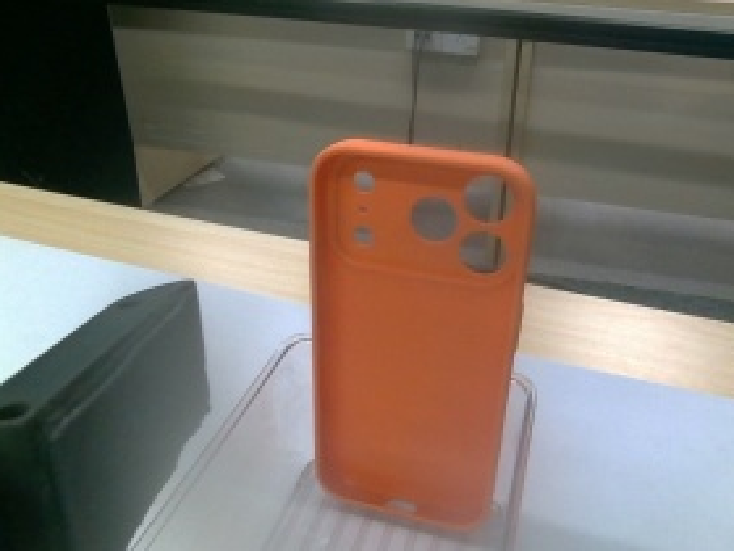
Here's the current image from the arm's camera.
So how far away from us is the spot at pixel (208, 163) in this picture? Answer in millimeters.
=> approx. 2205 mm
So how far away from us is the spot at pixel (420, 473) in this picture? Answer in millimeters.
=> approx. 232 mm
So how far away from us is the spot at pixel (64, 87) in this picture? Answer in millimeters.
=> approx. 1310 mm
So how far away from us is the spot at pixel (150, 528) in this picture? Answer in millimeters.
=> approx. 248 mm
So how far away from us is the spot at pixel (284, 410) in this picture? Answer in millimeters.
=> approx. 297 mm
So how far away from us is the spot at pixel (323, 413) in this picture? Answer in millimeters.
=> approx. 234 mm
